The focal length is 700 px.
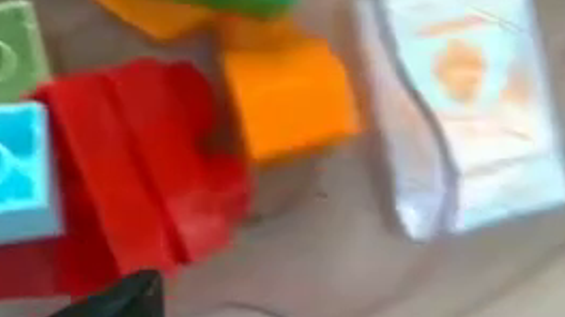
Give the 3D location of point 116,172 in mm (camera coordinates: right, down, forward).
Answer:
(-46, 4, 200)

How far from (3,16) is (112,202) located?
73 millimetres

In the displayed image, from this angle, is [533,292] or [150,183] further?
[533,292]

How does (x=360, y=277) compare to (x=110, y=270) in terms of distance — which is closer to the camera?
(x=110, y=270)

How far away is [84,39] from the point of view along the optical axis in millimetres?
251

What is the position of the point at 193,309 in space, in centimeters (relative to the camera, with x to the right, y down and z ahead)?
(-3.2, 5.6, 26.0)

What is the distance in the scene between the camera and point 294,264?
0.866ft

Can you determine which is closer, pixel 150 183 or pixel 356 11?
pixel 150 183

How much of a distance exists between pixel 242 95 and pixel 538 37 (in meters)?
0.143

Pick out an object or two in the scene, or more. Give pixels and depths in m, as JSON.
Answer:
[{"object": "orange picture card", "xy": [467, 103], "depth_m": 0.250}]

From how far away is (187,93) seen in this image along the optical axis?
0.224 meters

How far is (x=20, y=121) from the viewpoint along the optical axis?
192 mm

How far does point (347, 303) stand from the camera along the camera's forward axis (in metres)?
0.267

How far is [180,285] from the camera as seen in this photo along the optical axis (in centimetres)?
25.9

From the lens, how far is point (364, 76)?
0.251 m

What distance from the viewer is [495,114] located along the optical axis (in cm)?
25.2

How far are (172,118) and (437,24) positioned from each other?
0.102m

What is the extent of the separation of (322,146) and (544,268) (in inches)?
4.99
